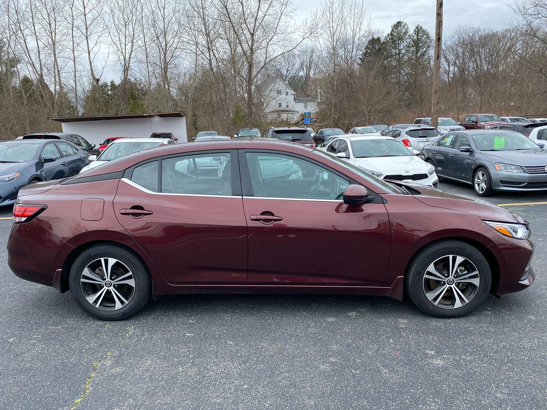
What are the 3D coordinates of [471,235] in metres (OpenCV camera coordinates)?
(1.68, 0.26, 3.31)

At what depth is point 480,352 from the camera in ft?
9.62

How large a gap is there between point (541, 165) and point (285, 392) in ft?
27.7

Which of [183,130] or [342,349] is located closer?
[342,349]

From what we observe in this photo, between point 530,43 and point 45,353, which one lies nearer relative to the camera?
point 45,353

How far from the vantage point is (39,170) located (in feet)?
29.9

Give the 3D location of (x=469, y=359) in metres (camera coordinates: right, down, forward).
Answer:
(1.43, 1.13, 2.85)

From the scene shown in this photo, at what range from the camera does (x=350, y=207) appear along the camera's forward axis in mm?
3348

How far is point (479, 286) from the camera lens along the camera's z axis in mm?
3367

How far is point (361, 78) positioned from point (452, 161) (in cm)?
3071

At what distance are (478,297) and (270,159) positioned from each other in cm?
219

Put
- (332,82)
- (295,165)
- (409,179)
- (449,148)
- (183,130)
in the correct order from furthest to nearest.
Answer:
1. (332,82)
2. (183,130)
3. (449,148)
4. (409,179)
5. (295,165)

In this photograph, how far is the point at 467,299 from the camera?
3.41 m

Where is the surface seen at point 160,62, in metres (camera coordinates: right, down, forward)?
(-10.60, -13.42, 36.53)

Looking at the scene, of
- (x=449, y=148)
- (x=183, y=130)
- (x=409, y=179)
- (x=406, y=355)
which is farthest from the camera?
(x=183, y=130)

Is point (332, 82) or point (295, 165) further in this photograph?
point (332, 82)

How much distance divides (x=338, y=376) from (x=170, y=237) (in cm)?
175

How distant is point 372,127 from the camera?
28859mm

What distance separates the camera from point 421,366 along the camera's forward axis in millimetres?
2783

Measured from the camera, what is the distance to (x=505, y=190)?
866 centimetres

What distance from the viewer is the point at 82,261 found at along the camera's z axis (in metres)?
3.44

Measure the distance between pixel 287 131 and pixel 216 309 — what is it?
9865mm

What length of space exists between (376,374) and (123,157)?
294 centimetres
